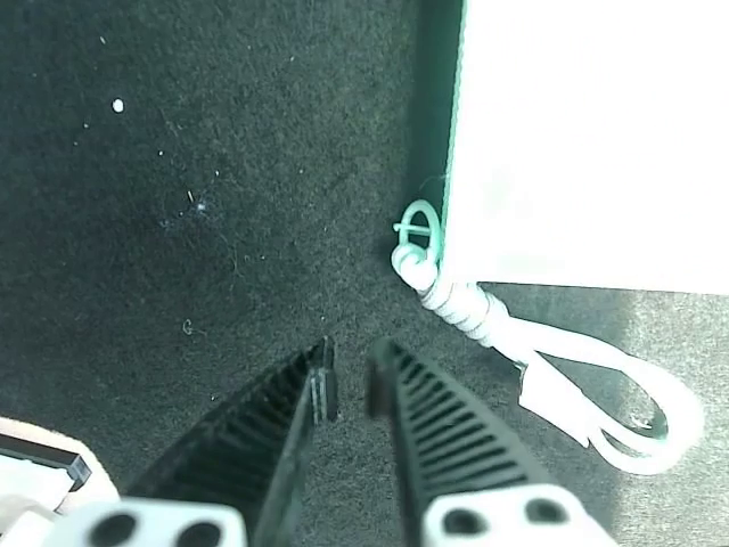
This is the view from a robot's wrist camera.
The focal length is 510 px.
<question>Can you tell how far the point at 541,19 is from the camera?</question>
<answer>about 139 mm</answer>
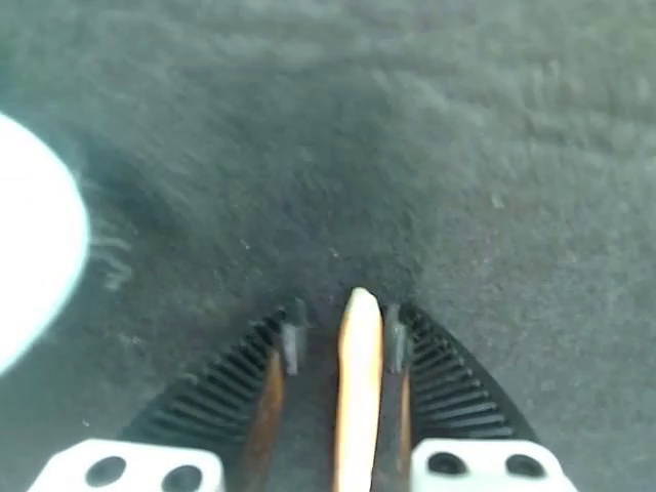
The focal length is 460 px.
<question>Can you tell how far the point at 583,292 is from the camera?</question>
<answer>about 132 mm</answer>
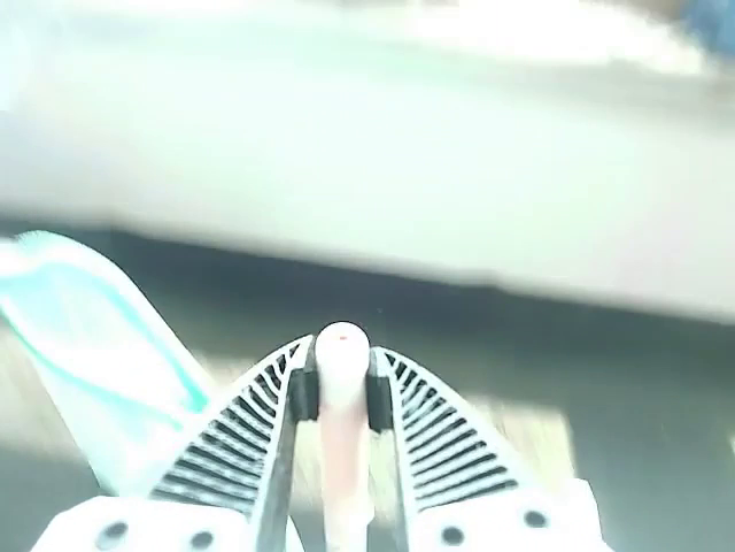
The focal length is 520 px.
<question>Can you tell how far the point at 286,408 is from the camera?</question>
<answer>about 111 mm</answer>
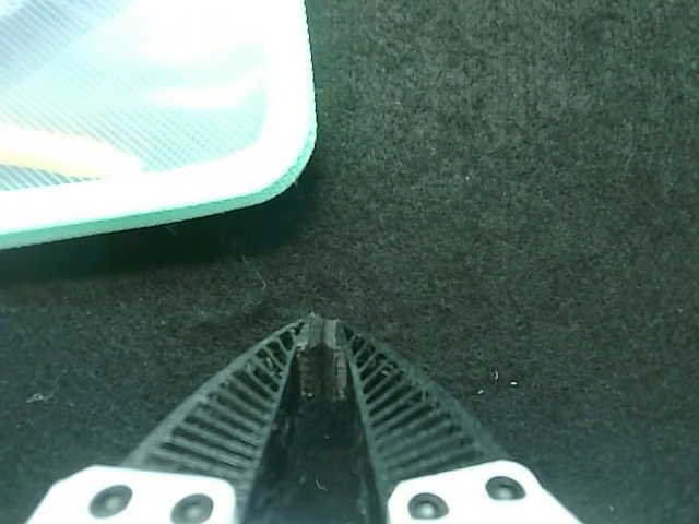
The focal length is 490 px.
<question>Can you tell how far the point at 89,226 is from the camera?</question>
<answer>about 151 mm</answer>
